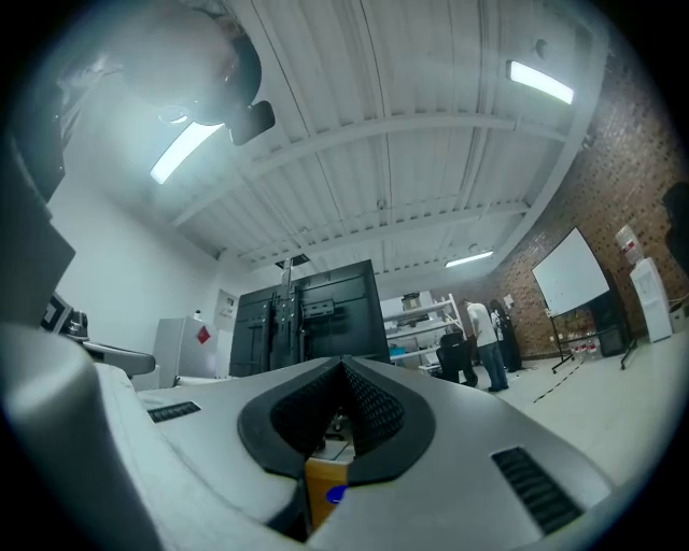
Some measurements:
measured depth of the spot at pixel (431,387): 6 cm
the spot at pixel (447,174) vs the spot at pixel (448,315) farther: the spot at pixel (448,315)
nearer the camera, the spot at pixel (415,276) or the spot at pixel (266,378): the spot at pixel (266,378)
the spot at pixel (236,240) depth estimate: 241 cm
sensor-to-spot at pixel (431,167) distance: 168 cm
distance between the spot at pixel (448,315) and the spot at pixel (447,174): 298 cm
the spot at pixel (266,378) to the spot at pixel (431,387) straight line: 9 cm
